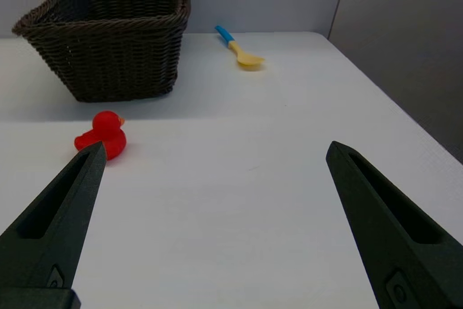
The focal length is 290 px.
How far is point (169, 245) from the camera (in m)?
0.21
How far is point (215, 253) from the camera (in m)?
0.20
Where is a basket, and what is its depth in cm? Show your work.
Position in the image: (107, 54)
Edges: (36, 51), (180, 51)
Span in the image = 180 − 36 = 144 px
Actual span ≈ 16.2 cm
Distance = focal length × actual span / span in the image = 290 × 16.2 / 144 = 32.6 cm
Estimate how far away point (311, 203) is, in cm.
23.7
